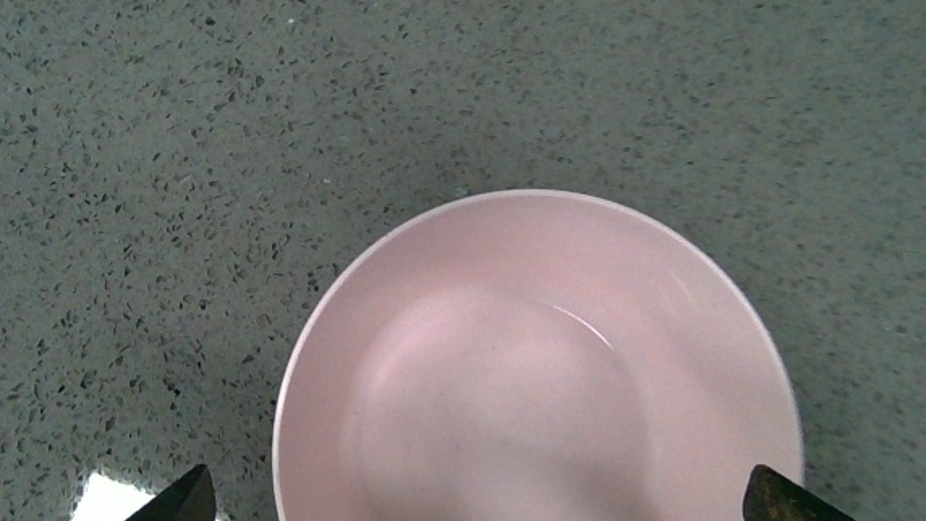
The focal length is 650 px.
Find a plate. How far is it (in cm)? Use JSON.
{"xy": [535, 398], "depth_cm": 18.6}
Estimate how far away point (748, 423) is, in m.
0.152
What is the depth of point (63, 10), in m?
0.194
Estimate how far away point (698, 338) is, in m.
0.160
